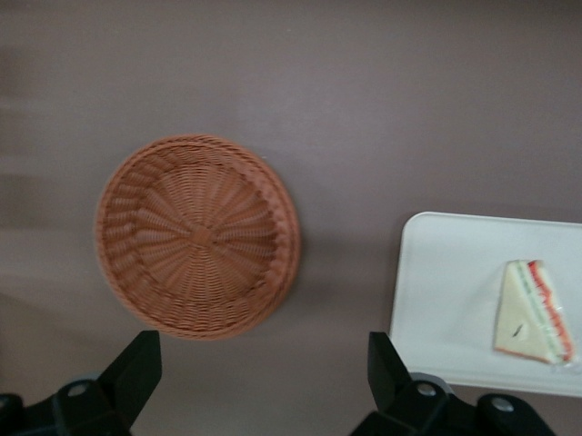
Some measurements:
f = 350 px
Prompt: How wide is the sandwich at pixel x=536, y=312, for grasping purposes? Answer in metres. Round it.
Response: That'd be about 0.09 m.

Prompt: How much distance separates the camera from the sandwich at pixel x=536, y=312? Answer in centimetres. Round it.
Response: Somewhere near 53 cm.

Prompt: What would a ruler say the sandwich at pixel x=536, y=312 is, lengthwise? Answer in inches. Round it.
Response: 6 in or so.

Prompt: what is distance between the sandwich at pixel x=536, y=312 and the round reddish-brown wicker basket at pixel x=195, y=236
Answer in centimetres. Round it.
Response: My estimate is 52 cm.

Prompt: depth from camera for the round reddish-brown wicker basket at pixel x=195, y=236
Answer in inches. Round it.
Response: I'd say 21 in.

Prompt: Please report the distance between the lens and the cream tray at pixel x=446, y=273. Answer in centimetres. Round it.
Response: Maybe 53 cm.

